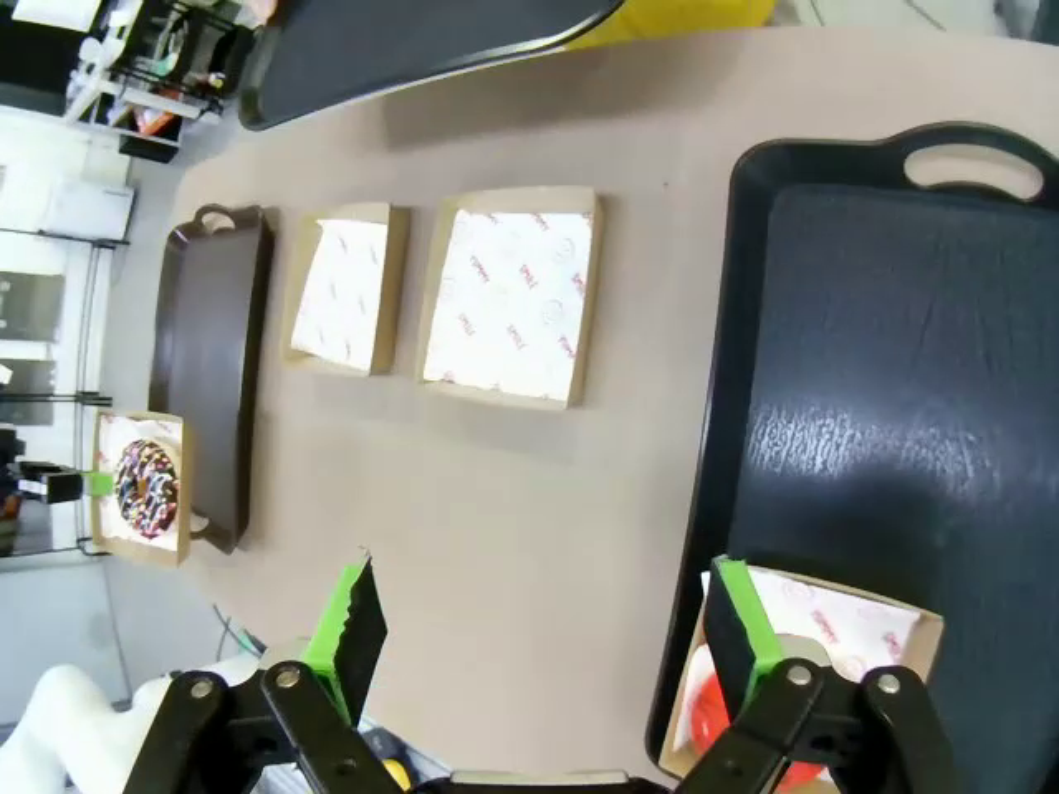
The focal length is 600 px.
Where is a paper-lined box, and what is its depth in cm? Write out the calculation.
Pixel: (513, 272)
Edge pixels: (496, 401), (523, 189)
Apparent size = √((523 − 496)² + (401 − 189)²) = 214 px
Real size ≈ 15.2 cm
Depth = focal length × real size / apparent size = 600 × 15.2 / 214 = 42.6 cm
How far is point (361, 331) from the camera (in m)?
0.513
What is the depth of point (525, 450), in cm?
41.9
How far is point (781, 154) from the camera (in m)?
0.300
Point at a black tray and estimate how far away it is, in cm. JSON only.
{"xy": [881, 434], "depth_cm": 28.9}
